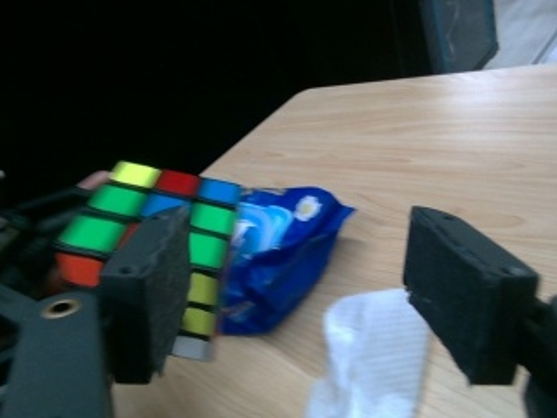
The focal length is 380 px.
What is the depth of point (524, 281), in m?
0.07
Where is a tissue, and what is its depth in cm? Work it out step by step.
Location: (373, 357)
Endpoints: (328, 349), (424, 365)
Size in the image = √((424 - 328)² + (365 - 349)²) = 97 px
Real size ≈ 5.9 cm
Depth = focal length × real size / size in the image = 380 × 5.9 / 97 = 23.1 cm
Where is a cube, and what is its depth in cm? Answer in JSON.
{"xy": [208, 251], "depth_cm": 14.7}
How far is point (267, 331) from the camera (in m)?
0.28
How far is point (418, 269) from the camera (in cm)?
9.4
